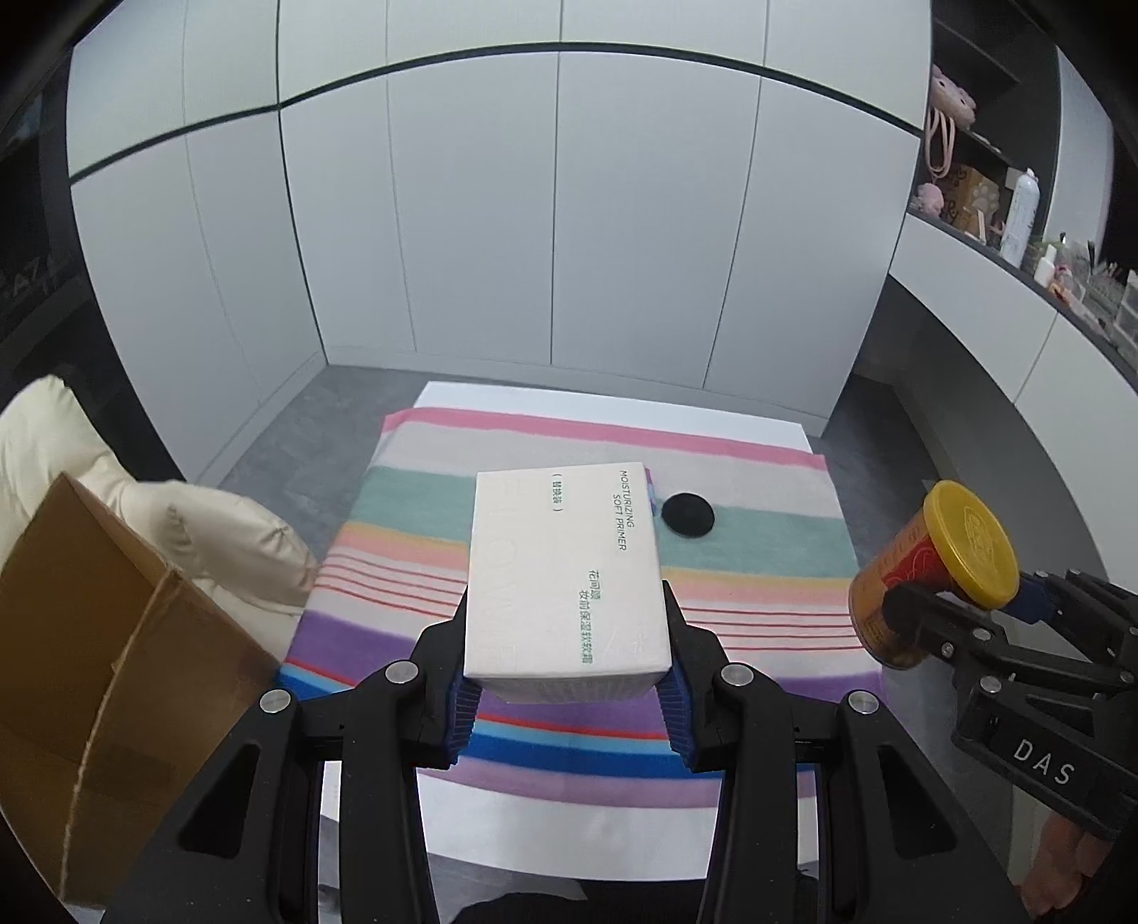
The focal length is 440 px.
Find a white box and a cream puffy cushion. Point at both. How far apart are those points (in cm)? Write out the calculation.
White box: pixel (561, 576), depth ≈ 9.2 cm
Cream puffy cushion: pixel (235, 539), depth ≈ 34.0 cm
Difference across the image ≈ 32.8 cm
Depth difference = 34.0 − 9.2 = 24.8 cm
Straight-line distance = √(difference across the image² + depth difference²) = √(32.8² + 24.8²) = 41.1 cm
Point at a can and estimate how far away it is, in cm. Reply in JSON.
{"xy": [895, 571], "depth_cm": 13.1}
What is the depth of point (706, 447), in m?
0.522
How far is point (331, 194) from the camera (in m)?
0.993
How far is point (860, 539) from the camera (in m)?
1.000
